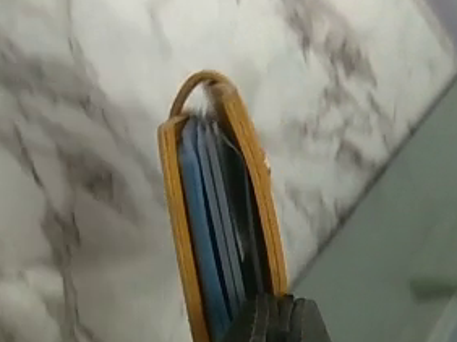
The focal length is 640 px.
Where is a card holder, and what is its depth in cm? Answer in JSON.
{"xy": [211, 153], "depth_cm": 14.4}
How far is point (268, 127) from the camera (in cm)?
32.6
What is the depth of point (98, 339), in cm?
26.1
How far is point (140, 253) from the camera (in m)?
0.275
